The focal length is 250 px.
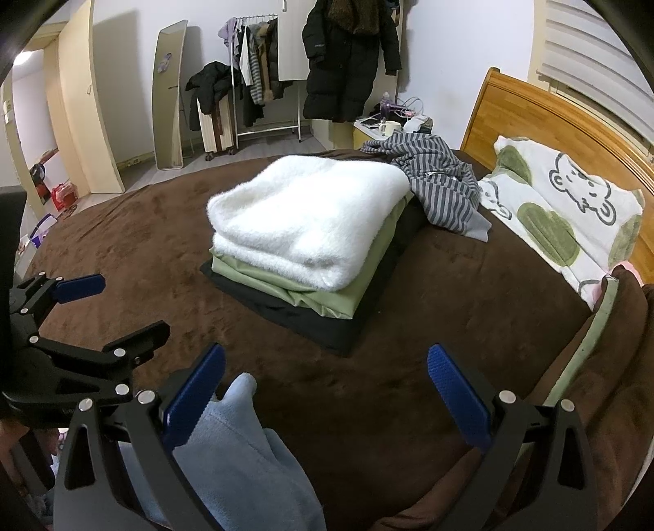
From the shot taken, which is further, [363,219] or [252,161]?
[252,161]

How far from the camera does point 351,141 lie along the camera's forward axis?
1.677m

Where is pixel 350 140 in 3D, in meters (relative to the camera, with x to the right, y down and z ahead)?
(0.178, -0.981, 1.673)

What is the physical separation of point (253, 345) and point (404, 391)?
0.789 ft

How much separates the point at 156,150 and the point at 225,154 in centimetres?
70.7

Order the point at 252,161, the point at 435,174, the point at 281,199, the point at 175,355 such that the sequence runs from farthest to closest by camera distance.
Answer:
the point at 252,161
the point at 435,174
the point at 281,199
the point at 175,355

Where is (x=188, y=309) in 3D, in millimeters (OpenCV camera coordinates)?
(-248, 67, 398)

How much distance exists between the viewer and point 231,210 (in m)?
0.409

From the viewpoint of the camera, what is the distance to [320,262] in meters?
0.357

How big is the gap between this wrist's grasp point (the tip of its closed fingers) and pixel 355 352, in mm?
259

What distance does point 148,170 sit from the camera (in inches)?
70.15

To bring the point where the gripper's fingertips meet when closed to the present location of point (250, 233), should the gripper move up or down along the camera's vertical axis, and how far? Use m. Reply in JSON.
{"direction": "up", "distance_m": 0.098}

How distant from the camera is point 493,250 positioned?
1.767 feet

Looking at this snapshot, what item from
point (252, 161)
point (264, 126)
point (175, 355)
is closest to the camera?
point (175, 355)

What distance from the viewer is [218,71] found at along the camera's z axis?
53.03 inches

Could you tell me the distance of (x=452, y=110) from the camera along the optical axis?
3.496 feet

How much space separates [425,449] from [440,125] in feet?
5.208

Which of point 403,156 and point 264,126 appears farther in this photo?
point 264,126

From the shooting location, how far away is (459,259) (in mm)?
509

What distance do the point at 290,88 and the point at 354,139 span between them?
0.823 m

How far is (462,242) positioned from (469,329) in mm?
247

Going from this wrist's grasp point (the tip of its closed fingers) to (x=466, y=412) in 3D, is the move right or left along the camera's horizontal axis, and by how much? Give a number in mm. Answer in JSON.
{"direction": "right", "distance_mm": 50}

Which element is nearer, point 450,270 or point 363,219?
point 363,219

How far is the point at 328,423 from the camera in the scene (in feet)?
0.975

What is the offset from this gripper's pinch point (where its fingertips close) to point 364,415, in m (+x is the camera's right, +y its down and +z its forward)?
(0.053, 0.164, 0.177)

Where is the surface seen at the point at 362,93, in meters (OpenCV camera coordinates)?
(0.239, -1.177, 1.331)

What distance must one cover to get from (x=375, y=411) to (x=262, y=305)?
0.245 meters
